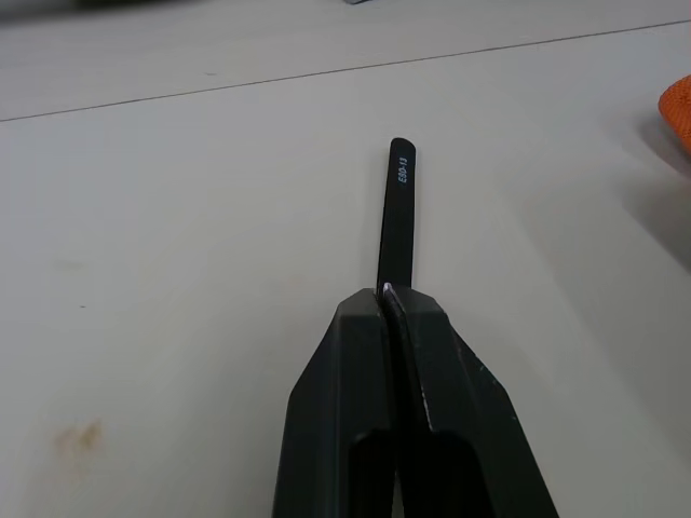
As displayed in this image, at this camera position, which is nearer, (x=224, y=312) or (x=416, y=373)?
(x=416, y=373)

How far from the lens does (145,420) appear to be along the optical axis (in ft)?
0.286

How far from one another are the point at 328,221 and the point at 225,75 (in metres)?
0.110

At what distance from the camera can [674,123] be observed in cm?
13.9

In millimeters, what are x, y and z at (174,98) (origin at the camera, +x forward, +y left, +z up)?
(179, 73, 68)

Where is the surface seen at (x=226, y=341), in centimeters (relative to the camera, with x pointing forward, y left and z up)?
(9.9, 2.8, -2.0)

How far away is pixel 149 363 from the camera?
3.77 inches

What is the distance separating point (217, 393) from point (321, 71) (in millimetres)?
151

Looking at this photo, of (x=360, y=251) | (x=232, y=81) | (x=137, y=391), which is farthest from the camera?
(x=232, y=81)

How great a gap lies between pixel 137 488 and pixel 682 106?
0.190 m

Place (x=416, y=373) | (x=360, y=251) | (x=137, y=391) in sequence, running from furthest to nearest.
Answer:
(x=360, y=251)
(x=137, y=391)
(x=416, y=373)

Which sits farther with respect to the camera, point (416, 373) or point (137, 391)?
point (137, 391)

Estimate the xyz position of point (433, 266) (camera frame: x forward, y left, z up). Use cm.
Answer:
(11.4, -2.4, -0.2)

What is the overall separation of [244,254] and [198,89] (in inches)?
4.08

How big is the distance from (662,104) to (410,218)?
0.103m

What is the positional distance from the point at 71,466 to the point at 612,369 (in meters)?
0.114

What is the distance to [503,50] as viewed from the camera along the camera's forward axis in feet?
0.641

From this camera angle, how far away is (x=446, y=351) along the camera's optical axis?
6.8 centimetres

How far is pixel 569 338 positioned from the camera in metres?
0.098

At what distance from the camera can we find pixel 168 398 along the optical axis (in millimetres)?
90

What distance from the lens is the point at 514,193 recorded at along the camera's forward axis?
0.430 ft

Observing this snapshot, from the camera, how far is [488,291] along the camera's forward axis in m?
0.107
